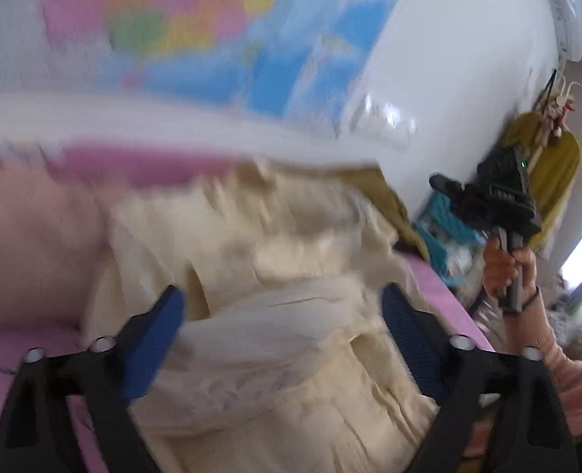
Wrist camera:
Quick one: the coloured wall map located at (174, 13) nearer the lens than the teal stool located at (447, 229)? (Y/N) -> Y
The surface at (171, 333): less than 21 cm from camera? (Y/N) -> Y
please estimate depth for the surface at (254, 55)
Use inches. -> 14.6
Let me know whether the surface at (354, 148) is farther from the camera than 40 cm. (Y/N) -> Y
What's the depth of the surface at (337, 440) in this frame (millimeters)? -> 217
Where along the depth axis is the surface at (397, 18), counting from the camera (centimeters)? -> 41.3
